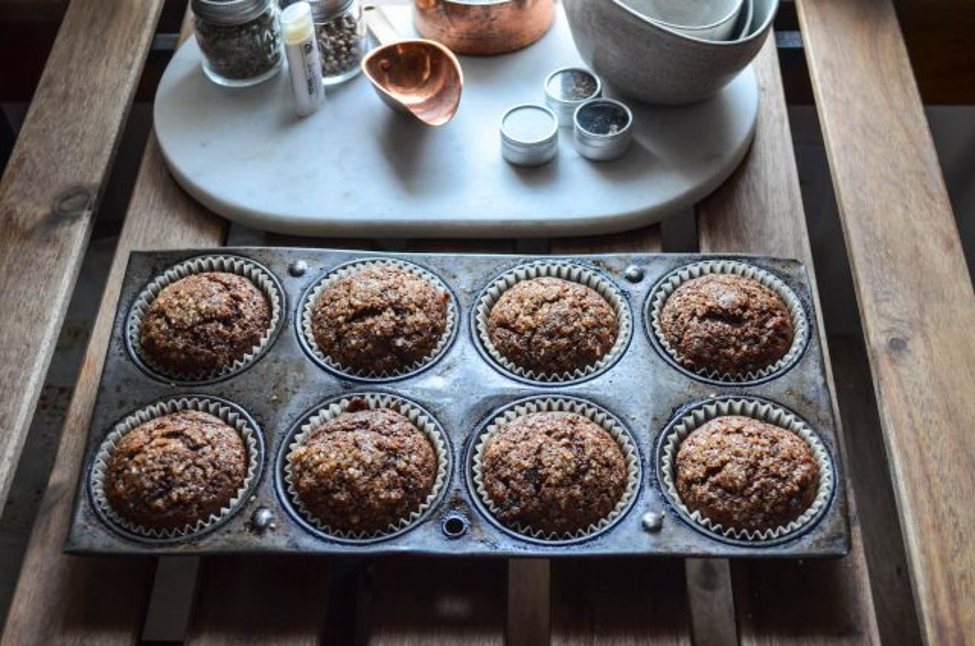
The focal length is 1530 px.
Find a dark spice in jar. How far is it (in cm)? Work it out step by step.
Location: (241, 46)
Opposite edges: (200, 49), (279, 43)
Apparent size = sqrt((279 - 200)^2 + (49 - 43)^2) = 79 px
Physical size ≈ 4.0 cm
Distance = focal length * physical size / apparent size = 1530 * 4.0 / 79 = 77.5 cm
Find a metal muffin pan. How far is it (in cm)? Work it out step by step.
Location: (462, 419)
Opposite edges: (96, 413), (834, 419)
Apparent size = sqrt((834 - 96)^2 + (419 - 413)^2) = 738 px
Physical size ≈ 31.7 cm
Distance = focal length * physical size / apparent size = 1530 * 31.7 / 738 = 65.7 cm
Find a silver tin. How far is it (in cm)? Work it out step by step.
Location: (529, 134)
Opposite edges: (527, 165), (532, 104)
Apparent size = sqrt((532 - 527)^2 + (165 - 104)^2) = 61 px
Physical size ≈ 3.0 cm
Distance = focal length * physical size / apparent size = 1530 * 3.0 / 61 = 75.2 cm
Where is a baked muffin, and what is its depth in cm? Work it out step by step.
Location: (553, 473)
Opposite edges: (482, 468), (626, 476)
Apparent size = sqrt((626 - 482)^2 + (476 - 468)^2) = 144 px
Physical size ≈ 6.0 cm
Distance = focal length * physical size / apparent size = 1530 * 6.0 / 144 = 63.8 cm
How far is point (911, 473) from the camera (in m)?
0.634
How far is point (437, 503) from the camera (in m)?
0.629
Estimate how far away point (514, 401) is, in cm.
65.6
